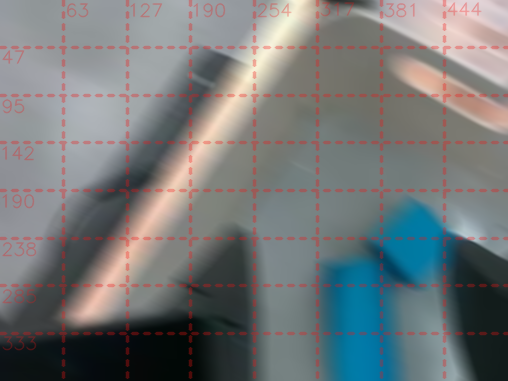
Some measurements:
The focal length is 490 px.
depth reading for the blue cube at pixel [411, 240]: 21.7 centimetres
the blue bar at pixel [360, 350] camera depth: 21.0 centimetres
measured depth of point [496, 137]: 21.9 centimetres
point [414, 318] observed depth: 23.6 centimetres
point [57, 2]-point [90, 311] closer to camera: point [90, 311]
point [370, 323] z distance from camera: 21.2 centimetres
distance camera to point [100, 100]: 126.0 centimetres
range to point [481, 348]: 8.1 centimetres
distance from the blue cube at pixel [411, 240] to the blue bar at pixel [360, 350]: 5.4 centimetres
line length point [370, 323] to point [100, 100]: 116.0 centimetres
